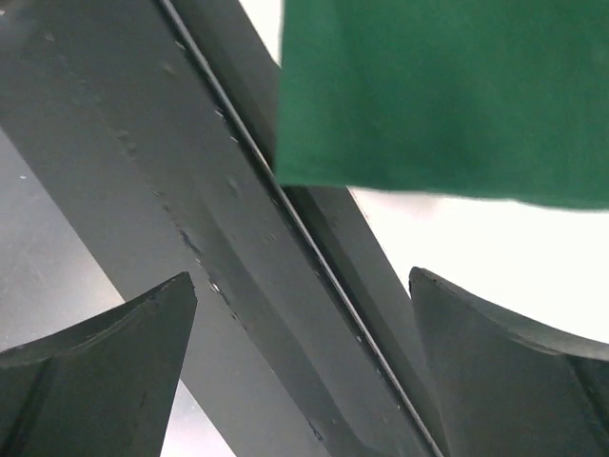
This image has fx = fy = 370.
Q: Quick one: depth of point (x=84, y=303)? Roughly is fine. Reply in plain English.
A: 26 cm from the camera.
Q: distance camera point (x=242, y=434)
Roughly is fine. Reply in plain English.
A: Looks like 27 cm.
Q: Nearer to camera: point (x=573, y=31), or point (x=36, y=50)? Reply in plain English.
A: I'd say point (x=573, y=31).
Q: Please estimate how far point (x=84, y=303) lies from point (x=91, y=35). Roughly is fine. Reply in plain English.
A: It's about 17 cm.
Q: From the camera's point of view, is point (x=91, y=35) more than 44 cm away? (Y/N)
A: N
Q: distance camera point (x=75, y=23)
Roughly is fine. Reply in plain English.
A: The depth is 19 cm.
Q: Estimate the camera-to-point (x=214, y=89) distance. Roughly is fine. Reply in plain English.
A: Around 20 cm.
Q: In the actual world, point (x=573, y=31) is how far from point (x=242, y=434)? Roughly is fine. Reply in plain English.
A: Estimated: 30 cm.
